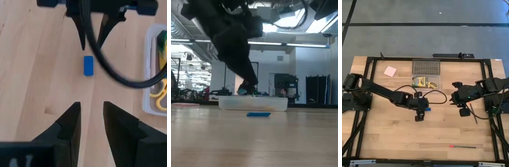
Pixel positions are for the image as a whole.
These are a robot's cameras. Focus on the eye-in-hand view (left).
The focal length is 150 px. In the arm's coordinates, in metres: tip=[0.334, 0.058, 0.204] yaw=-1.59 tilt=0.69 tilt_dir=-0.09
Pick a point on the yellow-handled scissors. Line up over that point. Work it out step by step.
Yellow-handled scissors: at (166, 94)
Going straight down, the gripper lands at: (77, 124)
Error right in the picture ≈ 0.201 m
Error up in the picture ≈ 0.066 m
Picture right, in the arm's axes = (cos(yaw), sin(yaw)) = (cos(-1.59), sin(-1.59)) = (-0.019, -1.000)
Picture up, in the arm's axes = (-sin(yaw), cos(yaw)) = (1.000, -0.019)
Move = error right · picture right + error up · picture up = 0.201 · (-0.019, -1.000) + 0.066 · (1.000, -0.019) = (0.062, -0.202) m
Goal = tip + move = (0.334, 0.058) + (0.062, -0.202) = (0.396, -0.144) m
Distance to move = √(0.062² + (-0.202)²) = 0.211 m
Lined up to begin with (within 0.02 m)? 0.211 ≥ 0.02, so no
